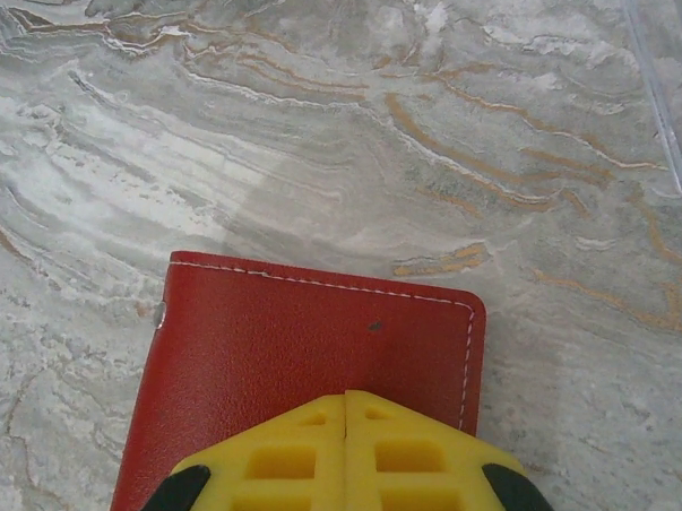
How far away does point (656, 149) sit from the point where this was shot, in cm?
~10.7 cm.
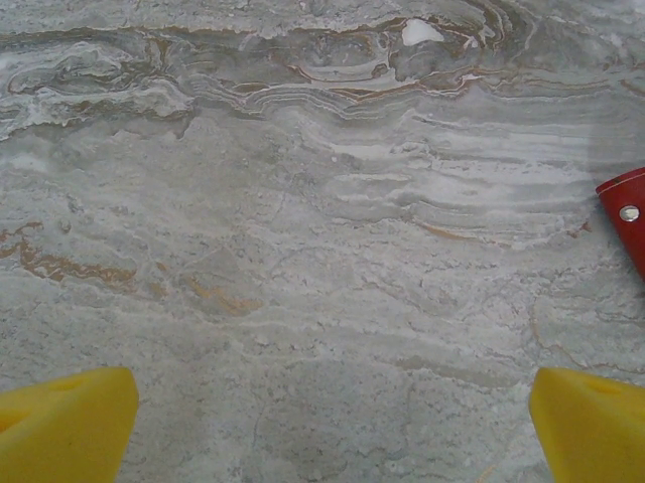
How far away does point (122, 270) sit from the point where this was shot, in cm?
~16.4 cm.
